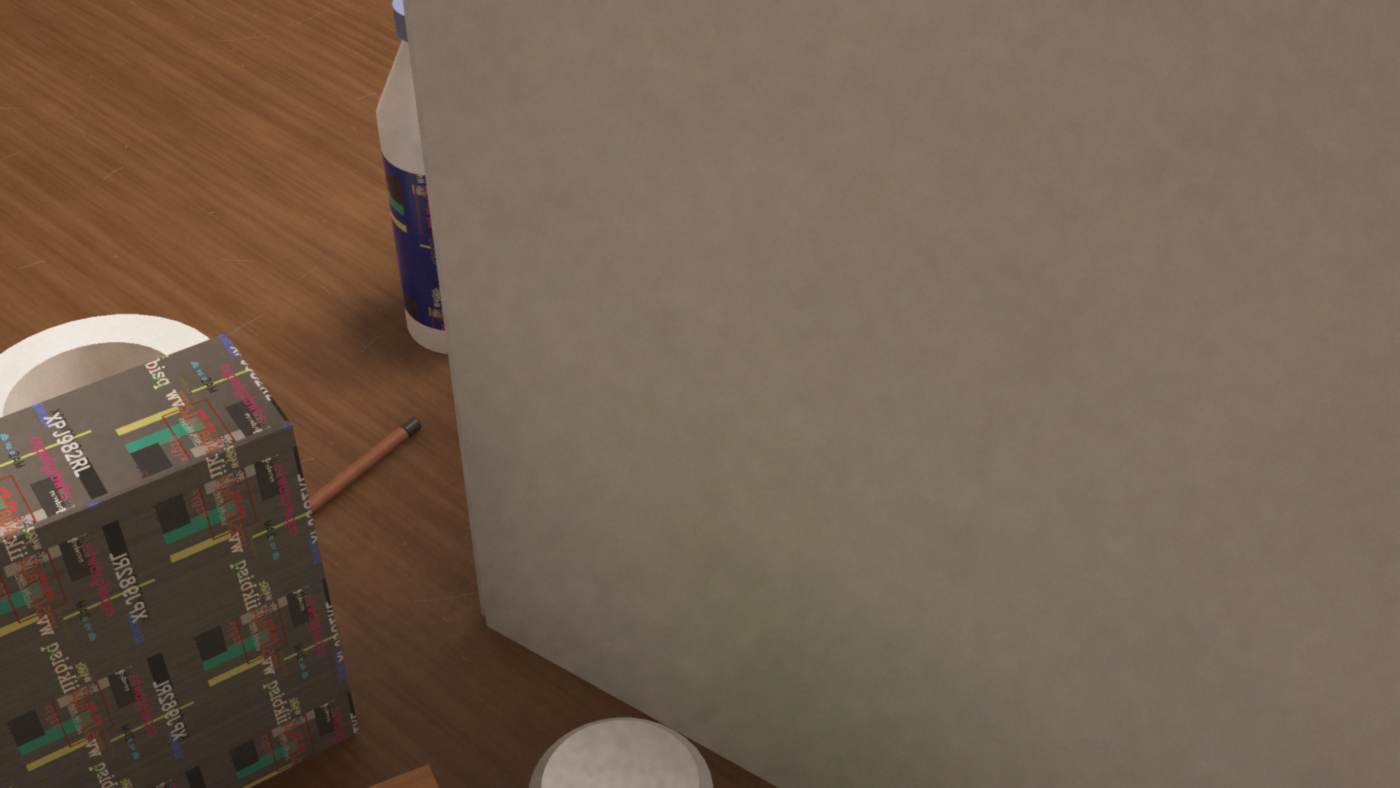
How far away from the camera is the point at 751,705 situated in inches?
23.96

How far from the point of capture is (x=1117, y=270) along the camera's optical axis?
1.332 feet

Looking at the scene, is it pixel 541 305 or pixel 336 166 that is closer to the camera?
pixel 541 305

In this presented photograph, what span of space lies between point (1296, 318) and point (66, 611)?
380mm

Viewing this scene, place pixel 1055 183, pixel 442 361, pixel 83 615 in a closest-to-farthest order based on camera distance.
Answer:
pixel 1055 183 < pixel 83 615 < pixel 442 361

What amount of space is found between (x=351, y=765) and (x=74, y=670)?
0.128 m

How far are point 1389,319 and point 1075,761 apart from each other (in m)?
0.203

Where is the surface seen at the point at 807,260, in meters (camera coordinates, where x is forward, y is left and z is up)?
(0.465, -0.030, 0.037)

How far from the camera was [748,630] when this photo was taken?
583 mm

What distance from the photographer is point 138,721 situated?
57.5 cm

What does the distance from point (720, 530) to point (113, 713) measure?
21.7 centimetres

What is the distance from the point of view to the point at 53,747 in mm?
559

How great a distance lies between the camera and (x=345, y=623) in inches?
27.17

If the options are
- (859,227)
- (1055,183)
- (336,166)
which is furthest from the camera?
(336,166)

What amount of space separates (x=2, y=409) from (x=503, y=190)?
316 mm

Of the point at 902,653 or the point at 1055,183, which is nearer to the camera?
the point at 1055,183

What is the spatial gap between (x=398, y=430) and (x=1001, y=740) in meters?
0.346

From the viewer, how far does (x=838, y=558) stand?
0.531 metres

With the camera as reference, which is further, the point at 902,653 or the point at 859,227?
the point at 902,653

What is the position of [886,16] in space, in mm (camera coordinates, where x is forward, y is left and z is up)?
(403, -45, 92)

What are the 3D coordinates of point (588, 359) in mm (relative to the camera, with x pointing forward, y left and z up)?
(548, 37, 11)

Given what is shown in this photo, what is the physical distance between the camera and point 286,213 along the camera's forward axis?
910 mm

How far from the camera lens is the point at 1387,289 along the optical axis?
367 mm
